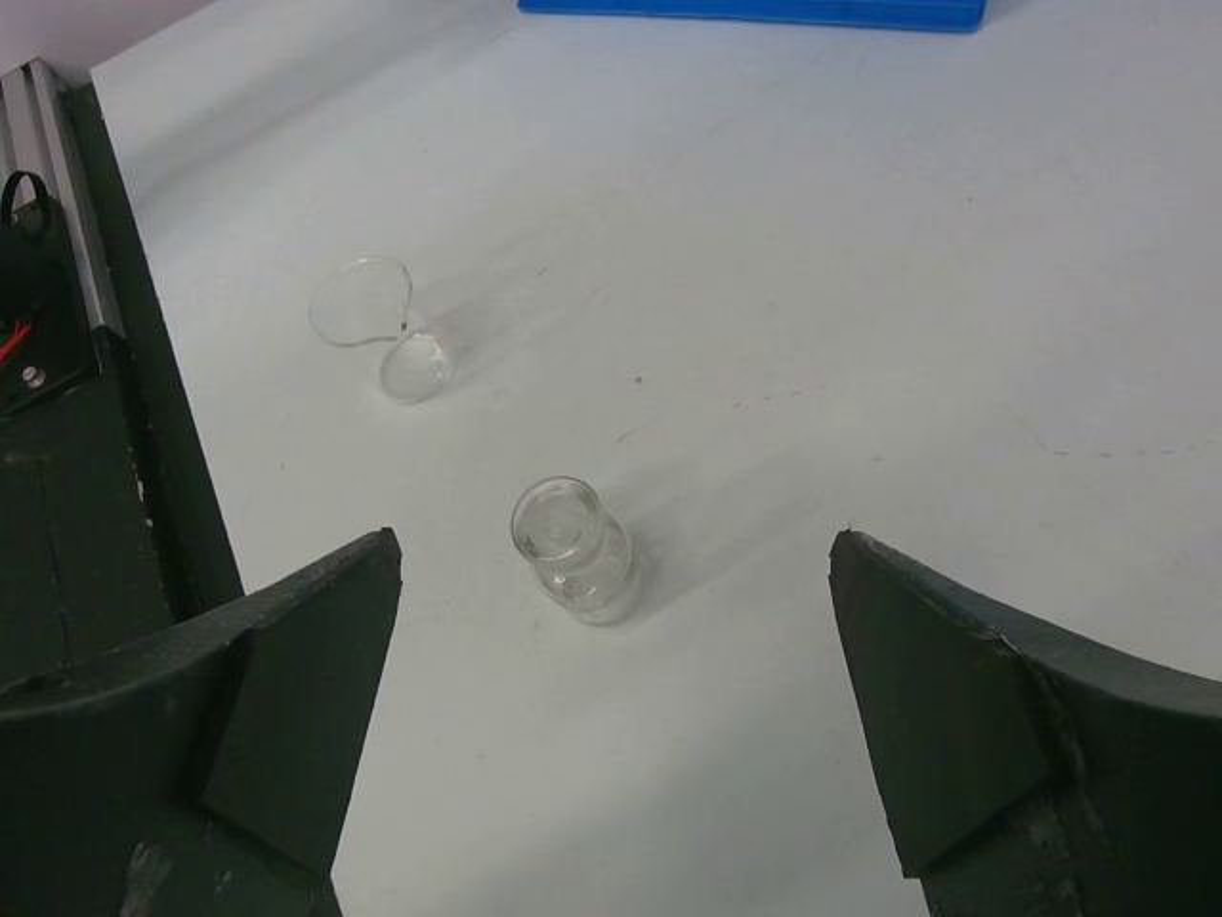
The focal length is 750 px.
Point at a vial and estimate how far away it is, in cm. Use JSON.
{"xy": [575, 545], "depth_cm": 29.1}
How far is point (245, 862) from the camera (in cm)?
8.8
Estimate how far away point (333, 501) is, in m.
0.426
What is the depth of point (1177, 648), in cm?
31.0
